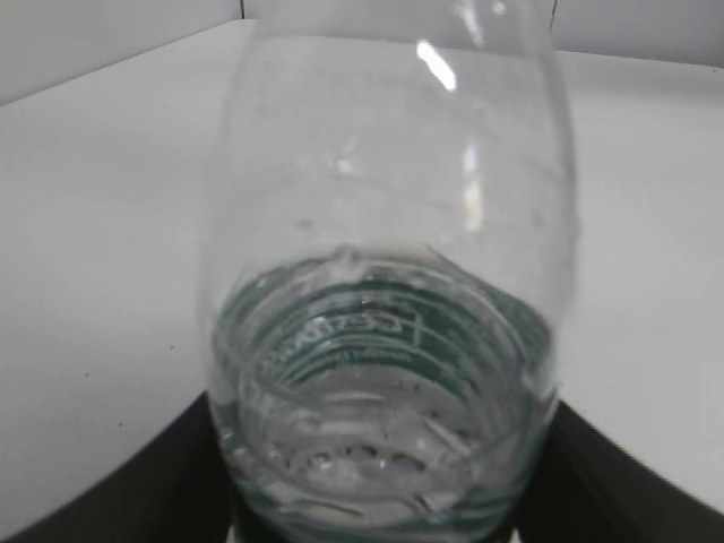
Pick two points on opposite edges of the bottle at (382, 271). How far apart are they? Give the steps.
Actual size ≈ 18.0 cm
Edge pixels: (201, 271), (572, 271)
Size in pixels = 572 - 201 = 371 px
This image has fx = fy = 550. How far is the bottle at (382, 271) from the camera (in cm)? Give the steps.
Depth = focal length · actual size / size in pixels = 550 · 18.0 / 371 = 26.7 cm
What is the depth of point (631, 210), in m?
0.321
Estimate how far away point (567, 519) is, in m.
0.086
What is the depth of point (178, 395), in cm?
19.5
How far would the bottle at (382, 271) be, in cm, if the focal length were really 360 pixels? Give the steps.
Depth = focal length · actual size / size in pixels = 360 · 18.0 / 371 = 17.5 cm
